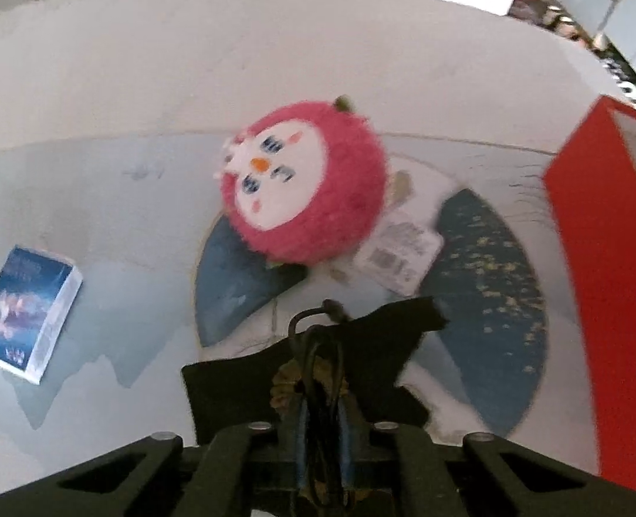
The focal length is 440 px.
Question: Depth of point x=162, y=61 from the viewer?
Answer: It's 37.9 centimeters away.

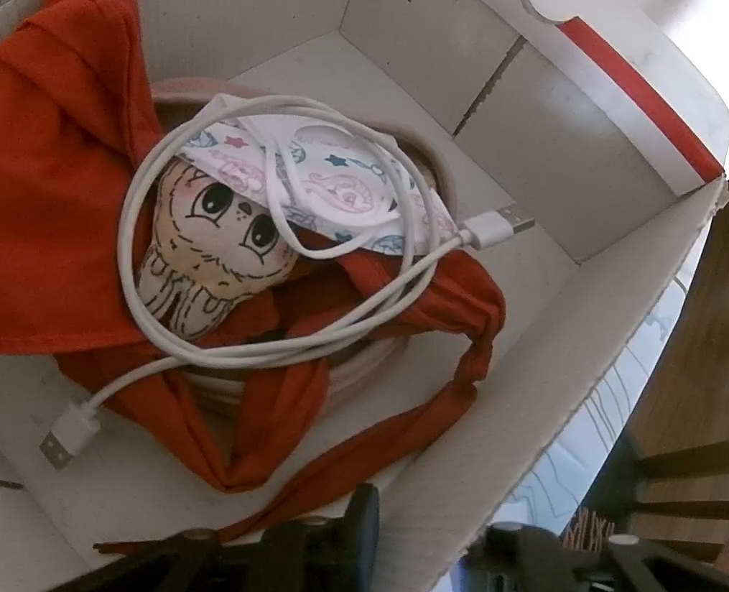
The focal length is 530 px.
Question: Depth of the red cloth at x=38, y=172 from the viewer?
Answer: It's 13.1 centimeters away.

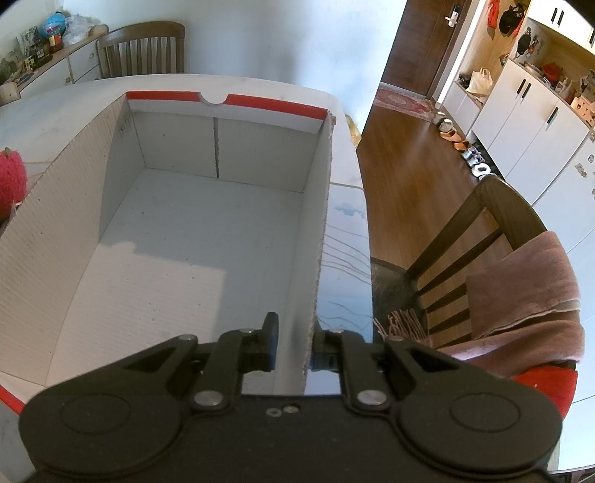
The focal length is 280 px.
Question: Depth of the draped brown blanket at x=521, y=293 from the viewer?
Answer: It's 33.2 centimeters away.

